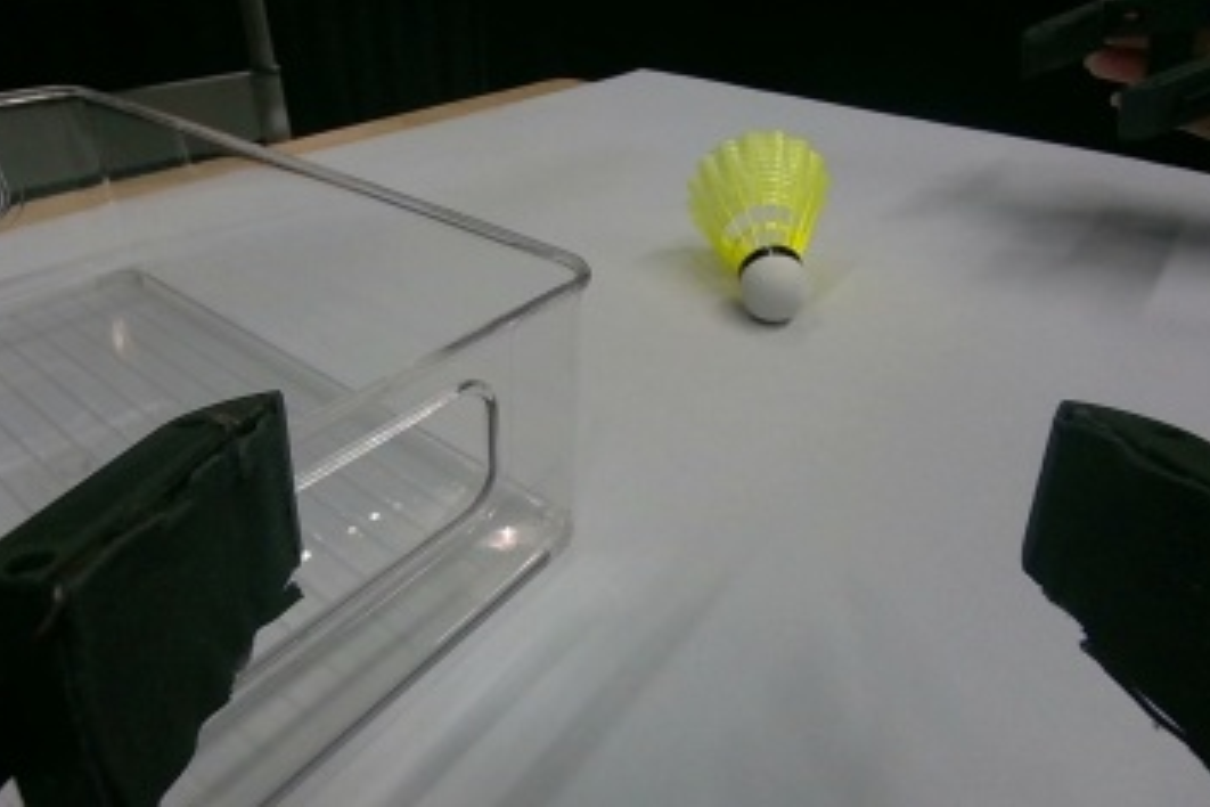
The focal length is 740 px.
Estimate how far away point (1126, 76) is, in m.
0.380
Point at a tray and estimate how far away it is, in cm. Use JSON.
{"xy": [131, 268], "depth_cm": 30.3}
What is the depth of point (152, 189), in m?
0.270
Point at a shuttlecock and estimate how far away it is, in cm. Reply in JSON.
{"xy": [760, 182], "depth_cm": 31.3}
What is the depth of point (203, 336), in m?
0.268
